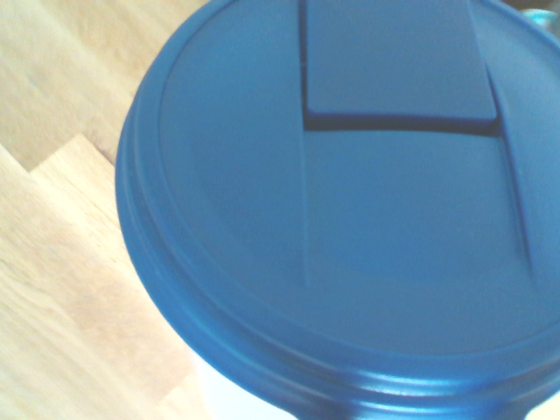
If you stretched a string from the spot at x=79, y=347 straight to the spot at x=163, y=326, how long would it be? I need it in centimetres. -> 6.3
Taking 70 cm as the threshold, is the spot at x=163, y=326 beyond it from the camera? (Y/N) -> N.
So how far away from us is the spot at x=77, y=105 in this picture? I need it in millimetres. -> 418
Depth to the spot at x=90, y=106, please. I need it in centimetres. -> 42.0
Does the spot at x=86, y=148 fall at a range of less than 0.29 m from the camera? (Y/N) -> N.
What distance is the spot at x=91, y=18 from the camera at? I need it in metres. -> 0.426
